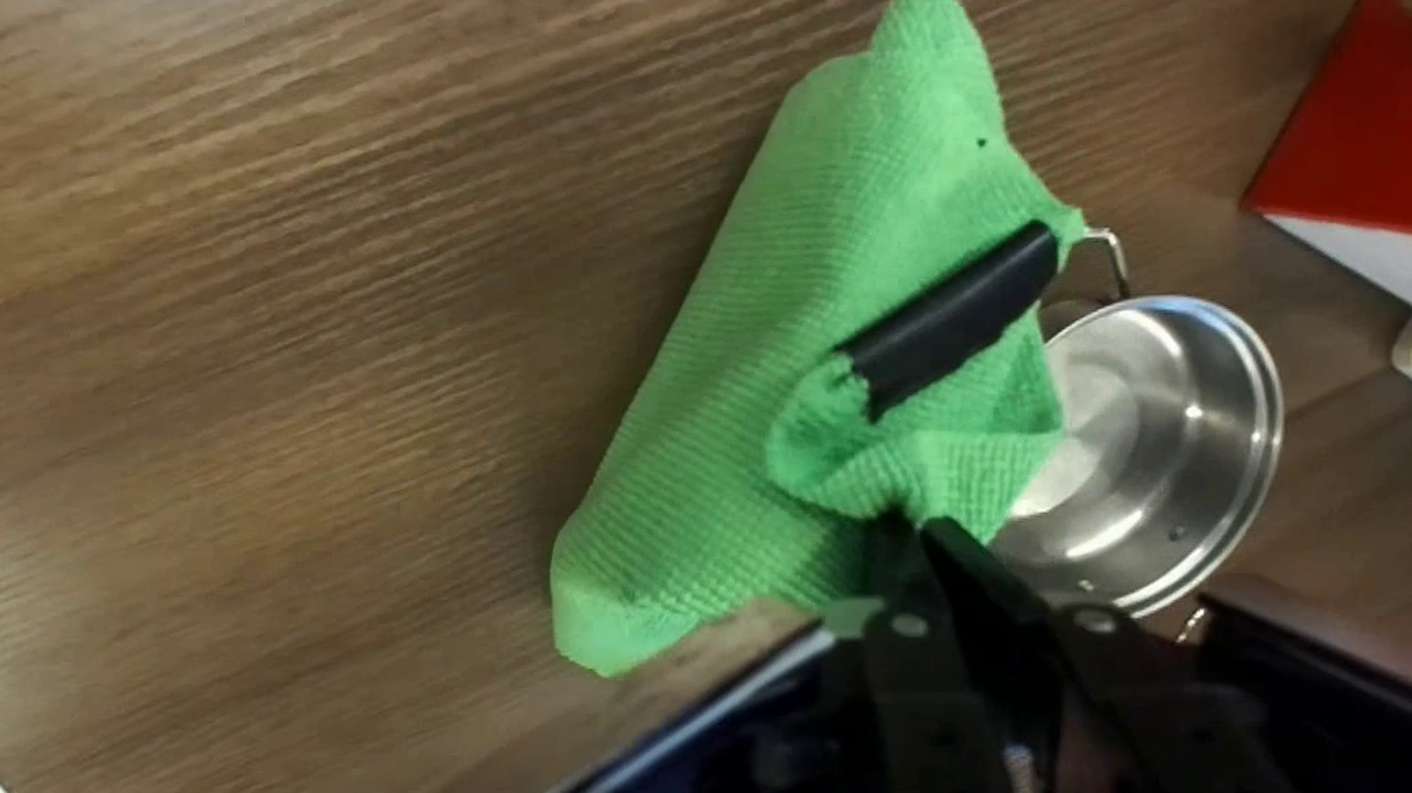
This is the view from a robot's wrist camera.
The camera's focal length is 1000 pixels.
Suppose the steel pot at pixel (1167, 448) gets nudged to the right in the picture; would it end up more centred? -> no
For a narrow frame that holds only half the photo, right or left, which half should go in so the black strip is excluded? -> left
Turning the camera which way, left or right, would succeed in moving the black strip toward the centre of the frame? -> right
